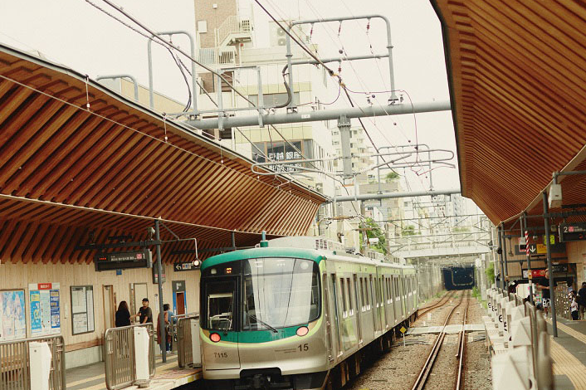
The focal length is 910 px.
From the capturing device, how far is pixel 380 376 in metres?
21.6

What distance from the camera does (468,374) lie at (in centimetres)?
2098

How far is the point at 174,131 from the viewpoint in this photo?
688 inches

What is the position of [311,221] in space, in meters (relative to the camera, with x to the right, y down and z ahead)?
(0.81, 1.16, 39.39)

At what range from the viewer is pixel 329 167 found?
2501 inches

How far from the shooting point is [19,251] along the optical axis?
1750cm

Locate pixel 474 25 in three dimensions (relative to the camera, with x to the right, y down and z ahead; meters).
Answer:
(2.00, -1.87, 9.89)

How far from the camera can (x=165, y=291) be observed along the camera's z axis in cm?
2582

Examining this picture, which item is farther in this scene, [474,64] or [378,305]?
[378,305]

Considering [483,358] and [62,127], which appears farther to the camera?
[483,358]

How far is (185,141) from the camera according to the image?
62.4 feet

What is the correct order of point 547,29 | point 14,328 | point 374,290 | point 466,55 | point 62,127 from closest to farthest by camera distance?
point 547,29
point 466,55
point 62,127
point 14,328
point 374,290

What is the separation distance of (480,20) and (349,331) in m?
9.62

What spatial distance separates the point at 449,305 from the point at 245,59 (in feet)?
72.4

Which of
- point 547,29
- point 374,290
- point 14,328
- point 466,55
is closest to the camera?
point 547,29

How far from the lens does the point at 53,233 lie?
18.6 meters

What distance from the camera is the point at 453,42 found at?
35.6ft

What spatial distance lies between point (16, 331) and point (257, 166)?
8.60 metres

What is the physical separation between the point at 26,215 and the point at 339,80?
20.2 ft

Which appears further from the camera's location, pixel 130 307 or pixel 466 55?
pixel 130 307

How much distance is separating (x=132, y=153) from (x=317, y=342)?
527 centimetres

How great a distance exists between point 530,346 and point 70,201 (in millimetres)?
9167

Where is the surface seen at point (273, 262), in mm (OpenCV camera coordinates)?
(-324, 1133, 15395)
